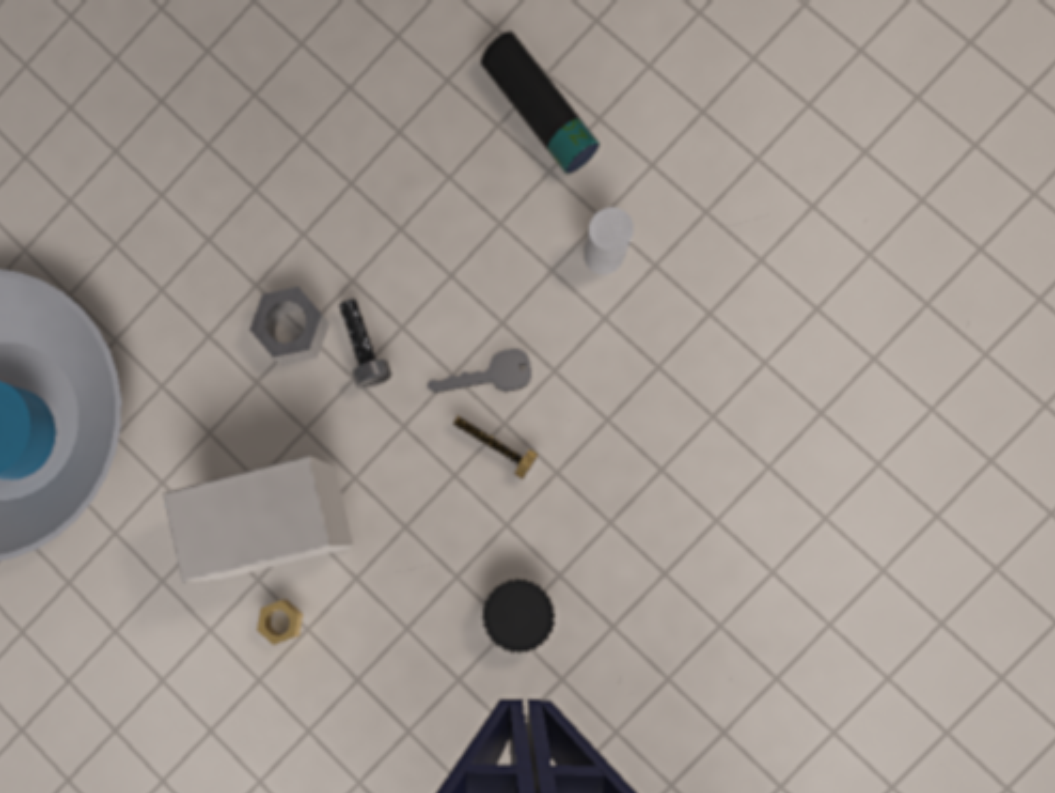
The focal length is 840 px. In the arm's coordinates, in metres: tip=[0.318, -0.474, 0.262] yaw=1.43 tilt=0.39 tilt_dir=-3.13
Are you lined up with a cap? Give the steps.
Cap: pixel (517, 616)
Going straight down, the gripper lands at: (521, 611)
Error right in the picture ≈ -0.002 m
Error up in the picture ≈ -0.002 m
Picture right, in the arm's axes = (cos(yaw), sin(yaw)) = (cos(1.43), sin(1.43)) = (0.140, 0.990)
Picture up, in the arm's axes = (-sin(yaw), cos(yaw)) = (-0.990, 0.140)
Move = error right · picture right + error up · picture up = -0.002 · (0.140, 0.990) + (-0.002) · (-0.990, 0.140) = (0.002, -0.002) m
Target = tip + move = (0.318, -0.474) + (0.002, -0.002) = (0.320, -0.476) m
Length of the move = √(0.002² + (-0.002)²) = 0.003 m
Lined up (within 0.02 m)? 0.003 < 0.02, so yes
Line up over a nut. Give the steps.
Nut: pixel (268, 627)
Going straight down, the gripper lands at: (521, 611)
Error right in the picture ≈ -0.125 m
Error up in the picture ≈ -0.011 m
Picture right, in the arm's axes = (cos(yaw), sin(yaw)) = (cos(1.43), sin(1.43)) = (0.140, 0.990)
Picture up, in the arm's axes = (-sin(yaw), cos(yaw)) = (-0.990, 0.140)
Move = error right · picture right + error up · picture up = -0.125 · (0.140, 0.990) + (-0.011) · (-0.990, 0.140) = (-0.007, -0.125) m
Target = tip + move = (0.318, -0.474) + (-0.007, -0.125) = (0.311, -0.599) m
Length of the move = √((-0.007)² + (-0.125)²) = 0.125 m
Already lined up (within 0.02 m)? 0.125 ≥ 0.02, so no
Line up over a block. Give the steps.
Block: pixel (257, 520)
Going straight down, the gripper lands at: (521, 611)
Error right in the picture ≈ -0.116 m
Error up in the picture ≈ 0.041 m
Picture right, in the arm's axes = (cos(yaw), sin(yaw)) = (cos(1.43), sin(1.43)) = (0.140, 0.990)
Picture up, in the arm's axes = (-sin(yaw), cos(yaw)) = (-0.990, 0.140)
Move = error right · picture right + error up · picture up = -0.116 · (0.140, 0.990) + 0.041 · (-0.990, 0.140) = (-0.057, -0.109) m
Target = tip + move = (0.318, -0.474) + (-0.057, -0.109) = (0.261, -0.583) m
Length of the move = √((-0.057)² + (-0.109)²) = 0.123 m
Already lined up (within 0.02 m)? 0.123 ≥ 0.02, so no
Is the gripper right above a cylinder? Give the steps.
Cylinder: pixel (607, 240)
Going straight down, the gripper lands at: (521, 611)
Error right in the picture ≈ 0.038 m
Error up in the picture ≈ 0.169 m
Picture right, in the arm's axes = (cos(yaw), sin(yaw)) = (cos(1.43), sin(1.43)) = (0.140, 0.990)
Picture up, in the arm's axes = (-sin(yaw), cos(yaw)) = (-0.990, 0.140)
Move = error right · picture right + error up · picture up = 0.038 · (0.140, 0.990) + 0.169 · (-0.990, 0.140) = (-0.162, 0.061) m
Target = tip + move = (0.318, -0.474) + (-0.162, 0.061) = (0.156, -0.413) m
Length of the move = √((-0.162)² + 0.061²) = 0.173 m
Lined up (within 0.02 m)? 0.173 ≥ 0.02, so no
